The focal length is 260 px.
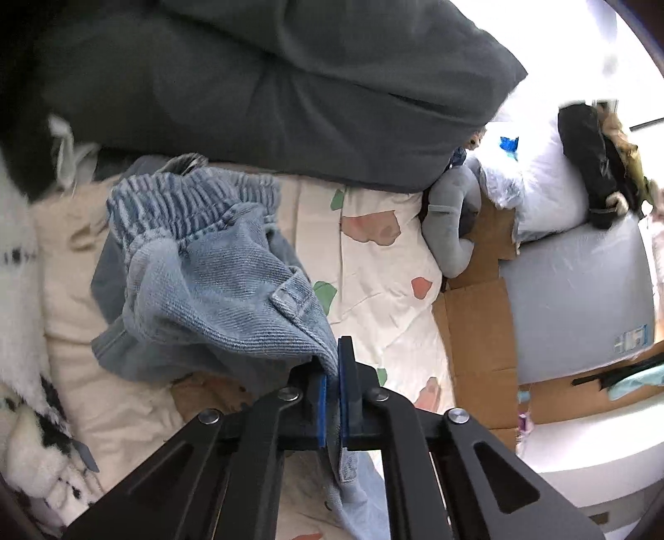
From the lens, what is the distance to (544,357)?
56.5 centimetres

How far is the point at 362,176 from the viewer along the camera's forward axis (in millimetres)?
453

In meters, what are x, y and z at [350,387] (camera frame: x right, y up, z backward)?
(0.006, -0.036, -0.079)

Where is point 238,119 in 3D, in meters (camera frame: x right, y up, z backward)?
(-0.119, 0.201, -0.260)

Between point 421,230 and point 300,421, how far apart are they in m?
0.574

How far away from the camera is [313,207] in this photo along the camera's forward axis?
0.447 metres

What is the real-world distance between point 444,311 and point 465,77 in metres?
0.674

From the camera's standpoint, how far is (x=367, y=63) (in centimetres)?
25.1

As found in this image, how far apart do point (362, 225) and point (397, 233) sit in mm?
88

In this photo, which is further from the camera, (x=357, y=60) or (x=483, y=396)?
(x=483, y=396)

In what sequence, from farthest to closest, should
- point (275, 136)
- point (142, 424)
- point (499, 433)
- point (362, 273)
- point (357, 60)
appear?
point (499, 433)
point (362, 273)
point (275, 136)
point (357, 60)
point (142, 424)

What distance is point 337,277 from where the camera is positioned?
44.3 centimetres

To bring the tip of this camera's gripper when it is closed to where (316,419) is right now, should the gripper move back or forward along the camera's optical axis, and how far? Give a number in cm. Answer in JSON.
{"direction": "back", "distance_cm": 6.5}

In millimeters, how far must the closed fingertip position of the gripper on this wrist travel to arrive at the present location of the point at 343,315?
306

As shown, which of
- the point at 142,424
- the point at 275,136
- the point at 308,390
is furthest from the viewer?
the point at 275,136

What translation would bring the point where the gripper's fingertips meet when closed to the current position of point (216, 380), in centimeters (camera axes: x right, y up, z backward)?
(-12.7, -7.7, -11.2)

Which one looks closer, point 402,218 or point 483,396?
point 402,218

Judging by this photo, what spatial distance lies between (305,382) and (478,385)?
0.843 m

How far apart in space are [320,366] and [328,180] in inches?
17.98

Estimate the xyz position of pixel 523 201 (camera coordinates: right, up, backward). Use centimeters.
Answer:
(53.1, 21.6, -54.1)

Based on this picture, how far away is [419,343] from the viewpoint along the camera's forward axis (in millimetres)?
573

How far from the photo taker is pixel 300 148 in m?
0.365

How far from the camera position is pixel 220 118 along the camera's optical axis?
0.797 ft

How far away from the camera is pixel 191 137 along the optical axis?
24.4 centimetres

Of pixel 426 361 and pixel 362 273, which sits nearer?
pixel 362 273

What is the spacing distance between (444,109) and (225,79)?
33.6 cm

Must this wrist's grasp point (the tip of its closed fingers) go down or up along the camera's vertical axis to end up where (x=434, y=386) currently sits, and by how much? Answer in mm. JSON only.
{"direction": "down", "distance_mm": 250}
